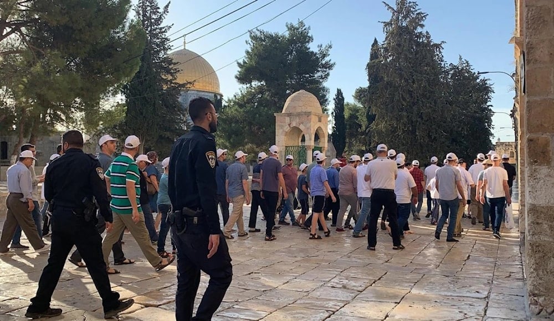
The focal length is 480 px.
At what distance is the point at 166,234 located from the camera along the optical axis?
23.7ft

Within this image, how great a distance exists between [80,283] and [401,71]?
29.8 metres

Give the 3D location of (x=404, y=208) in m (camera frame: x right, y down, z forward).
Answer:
(2.44, 0.93, 9.25)

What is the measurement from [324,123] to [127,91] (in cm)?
1856

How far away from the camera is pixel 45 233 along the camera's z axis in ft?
19.8

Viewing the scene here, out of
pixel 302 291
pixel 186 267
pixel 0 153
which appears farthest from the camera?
pixel 0 153

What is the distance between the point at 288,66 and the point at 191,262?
37.3 metres

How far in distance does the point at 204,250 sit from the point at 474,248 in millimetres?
6180

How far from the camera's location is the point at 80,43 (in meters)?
19.6

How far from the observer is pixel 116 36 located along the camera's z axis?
2159cm

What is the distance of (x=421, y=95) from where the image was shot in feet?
106

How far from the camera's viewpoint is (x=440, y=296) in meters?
5.03

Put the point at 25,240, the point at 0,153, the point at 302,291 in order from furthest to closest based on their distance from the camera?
the point at 0,153, the point at 25,240, the point at 302,291

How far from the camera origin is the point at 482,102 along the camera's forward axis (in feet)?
110

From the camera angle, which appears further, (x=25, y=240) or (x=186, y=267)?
(x=25, y=240)

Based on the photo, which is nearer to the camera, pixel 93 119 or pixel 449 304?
pixel 449 304

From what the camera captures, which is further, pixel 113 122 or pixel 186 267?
pixel 113 122

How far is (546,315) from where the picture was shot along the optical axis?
13.7 feet

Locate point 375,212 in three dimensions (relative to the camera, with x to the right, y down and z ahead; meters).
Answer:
(1.58, 0.83, 7.79)

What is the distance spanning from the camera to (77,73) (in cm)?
1975

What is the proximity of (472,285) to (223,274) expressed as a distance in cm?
347

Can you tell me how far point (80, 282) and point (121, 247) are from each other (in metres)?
1.16

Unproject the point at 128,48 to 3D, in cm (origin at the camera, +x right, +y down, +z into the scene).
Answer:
(-661, -496, 2152)
